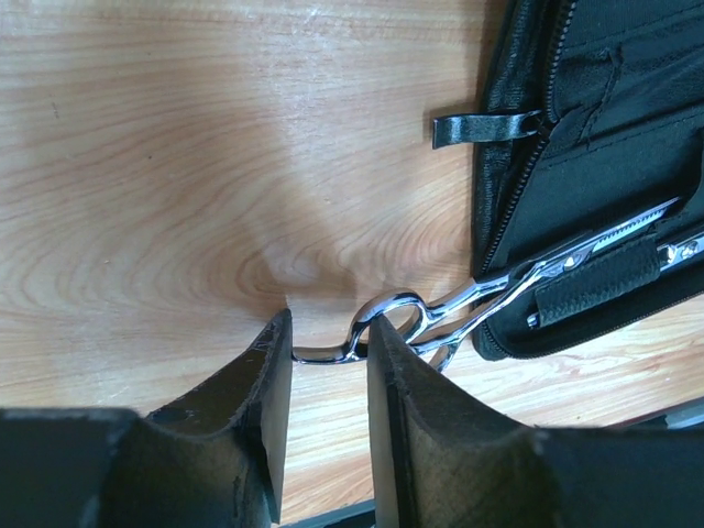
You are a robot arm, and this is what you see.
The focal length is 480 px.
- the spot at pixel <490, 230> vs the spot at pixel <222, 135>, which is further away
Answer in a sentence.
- Depth comparison of the spot at pixel <490, 230> and the spot at pixel <222, 135>: the farther is the spot at pixel <490, 230>.
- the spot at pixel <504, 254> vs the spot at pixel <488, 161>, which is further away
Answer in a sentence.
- Depth comparison of the spot at pixel <504, 254> and the spot at pixel <488, 161>: the farther is the spot at pixel <504, 254>.
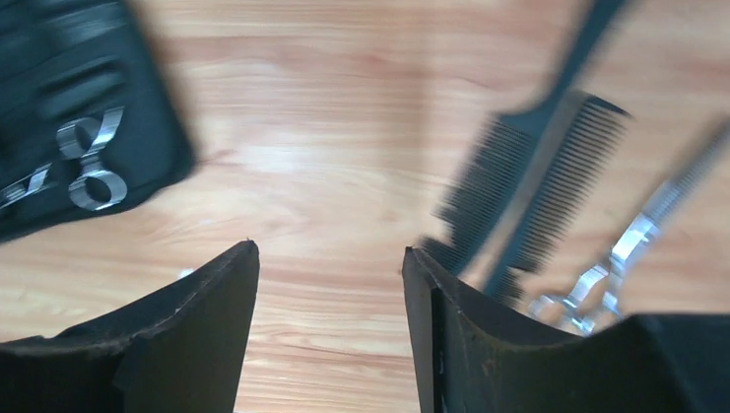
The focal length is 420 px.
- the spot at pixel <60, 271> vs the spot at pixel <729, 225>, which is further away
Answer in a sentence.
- Depth comparison of the spot at pixel <60, 271> and the spot at pixel <729, 225>: the farther is the spot at pixel <60, 271>.
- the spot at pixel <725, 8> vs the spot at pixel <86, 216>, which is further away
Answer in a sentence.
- Depth comparison of the spot at pixel <725, 8> and the spot at pixel <86, 216>: the farther is the spot at pixel <86, 216>.
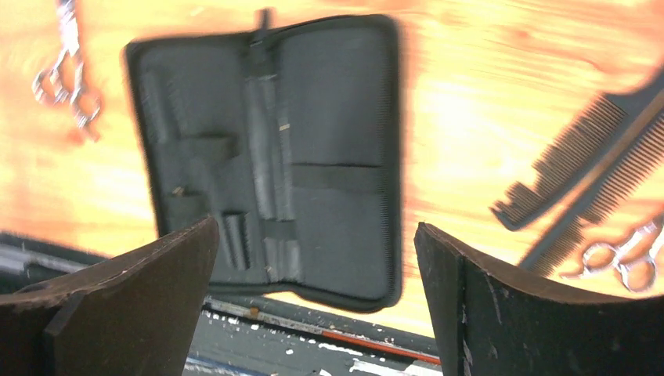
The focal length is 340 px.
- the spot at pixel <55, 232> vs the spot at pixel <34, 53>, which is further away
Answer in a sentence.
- Depth comparison of the spot at pixel <55, 232> and the spot at pixel <34, 53>: the farther is the spot at pixel <55, 232>.
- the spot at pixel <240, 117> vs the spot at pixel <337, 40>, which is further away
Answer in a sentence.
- Depth comparison of the spot at pixel <240, 117> and the spot at pixel <337, 40>: the farther is the spot at pixel <240, 117>.
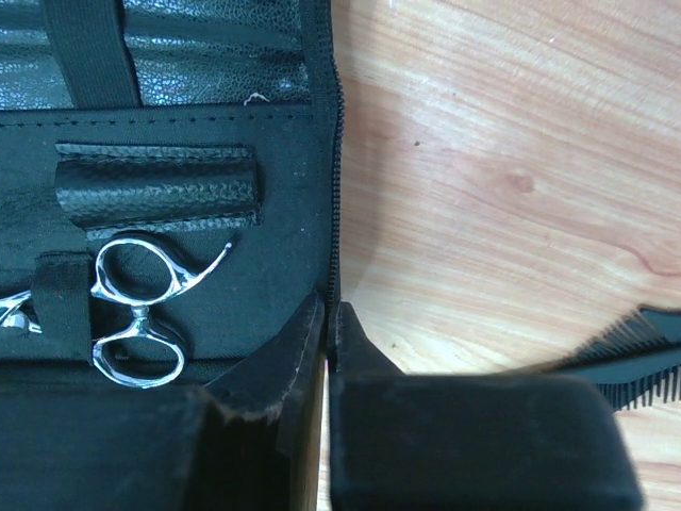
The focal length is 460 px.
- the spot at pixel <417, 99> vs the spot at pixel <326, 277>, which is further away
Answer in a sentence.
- Depth comparison of the spot at pixel <417, 99> and the spot at pixel <326, 277>: the farther is the spot at pixel <326, 277>.
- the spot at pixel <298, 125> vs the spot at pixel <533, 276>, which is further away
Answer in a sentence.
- Depth comparison of the spot at pixel <298, 125> and the spot at pixel <533, 276>: the farther is the spot at pixel <533, 276>.
